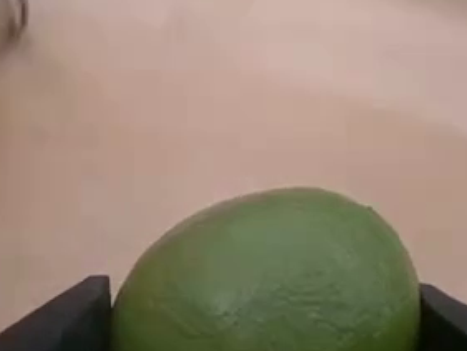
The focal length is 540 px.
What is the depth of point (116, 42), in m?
0.148
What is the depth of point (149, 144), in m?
0.137
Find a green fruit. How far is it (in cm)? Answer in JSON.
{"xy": [267, 326], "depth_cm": 8.2}
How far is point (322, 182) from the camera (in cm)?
13.2
